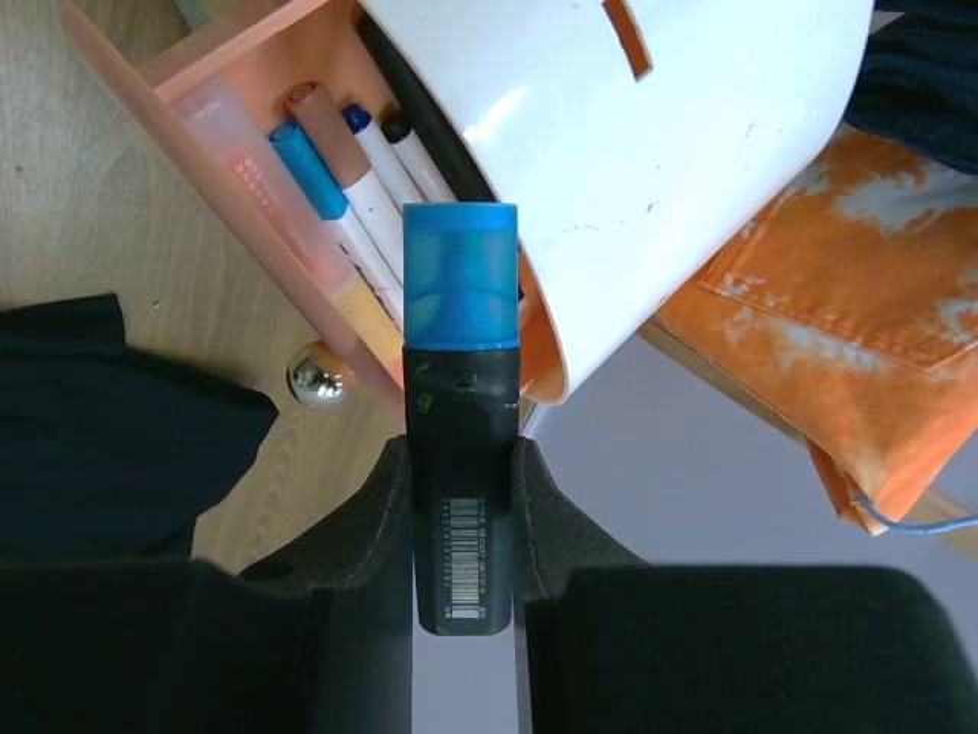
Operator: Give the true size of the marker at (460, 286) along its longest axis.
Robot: 10.2 cm
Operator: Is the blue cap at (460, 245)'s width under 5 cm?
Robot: yes
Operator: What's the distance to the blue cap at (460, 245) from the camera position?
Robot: 13.0 cm
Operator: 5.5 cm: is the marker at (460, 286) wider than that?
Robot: no
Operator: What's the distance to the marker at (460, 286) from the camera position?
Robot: 13.1 cm
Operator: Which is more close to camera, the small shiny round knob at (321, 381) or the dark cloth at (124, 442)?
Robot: the small shiny round knob
